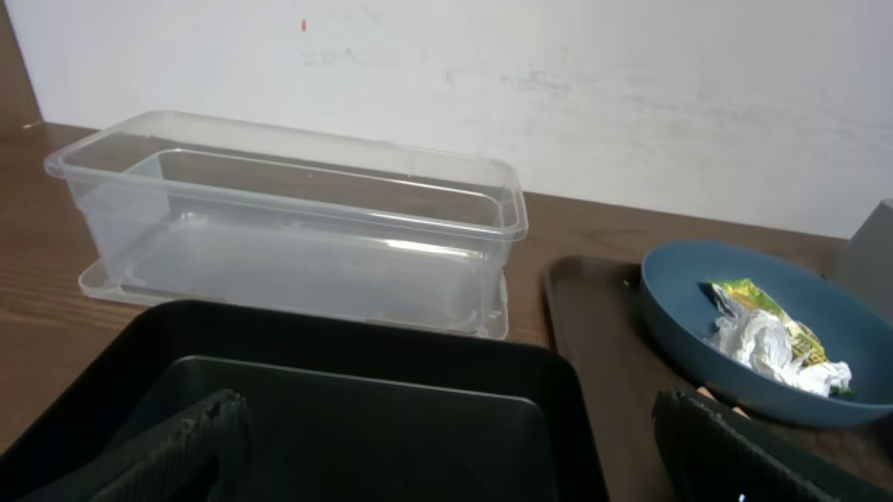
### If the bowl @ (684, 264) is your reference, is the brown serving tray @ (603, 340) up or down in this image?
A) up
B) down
B)

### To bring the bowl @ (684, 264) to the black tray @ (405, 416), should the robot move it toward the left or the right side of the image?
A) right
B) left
B)

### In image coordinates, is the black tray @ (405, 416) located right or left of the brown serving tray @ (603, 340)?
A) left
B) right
A)

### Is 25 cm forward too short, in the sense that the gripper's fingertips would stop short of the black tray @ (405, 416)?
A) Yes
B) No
B)

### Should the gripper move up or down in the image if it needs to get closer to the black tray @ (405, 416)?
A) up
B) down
B)

